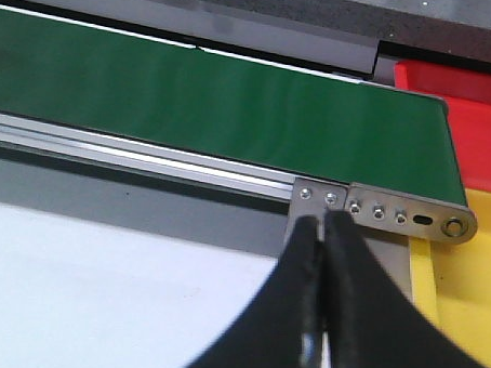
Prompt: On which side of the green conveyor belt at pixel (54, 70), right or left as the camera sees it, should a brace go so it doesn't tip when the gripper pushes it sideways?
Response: left

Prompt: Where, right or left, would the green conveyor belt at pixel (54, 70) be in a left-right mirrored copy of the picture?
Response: right

